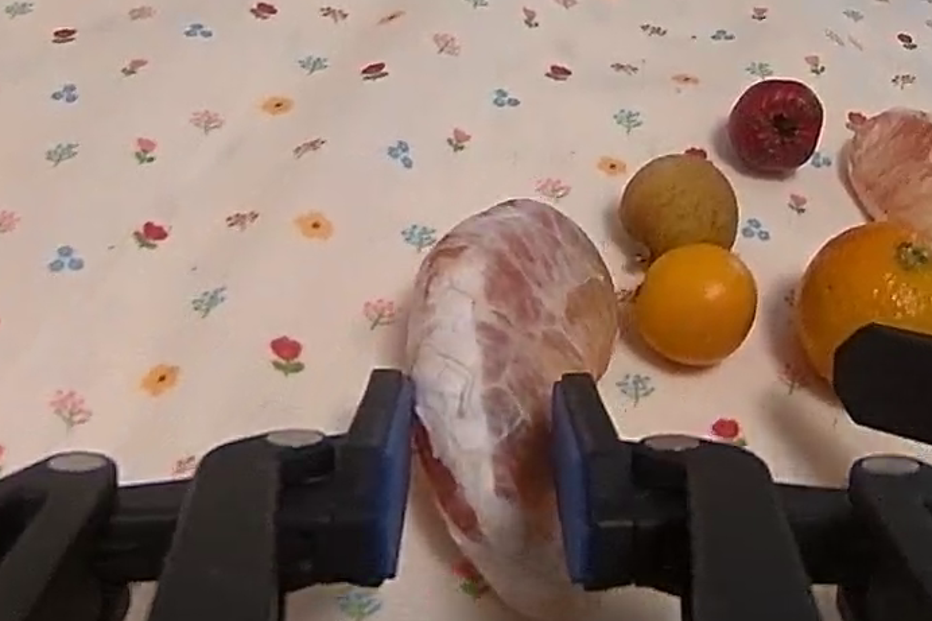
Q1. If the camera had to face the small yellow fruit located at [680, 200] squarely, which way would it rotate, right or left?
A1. right

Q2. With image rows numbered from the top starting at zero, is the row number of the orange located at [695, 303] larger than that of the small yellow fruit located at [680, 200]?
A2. yes

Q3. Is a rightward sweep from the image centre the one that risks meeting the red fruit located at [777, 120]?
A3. yes

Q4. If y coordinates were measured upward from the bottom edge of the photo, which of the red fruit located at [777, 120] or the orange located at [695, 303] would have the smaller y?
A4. the orange

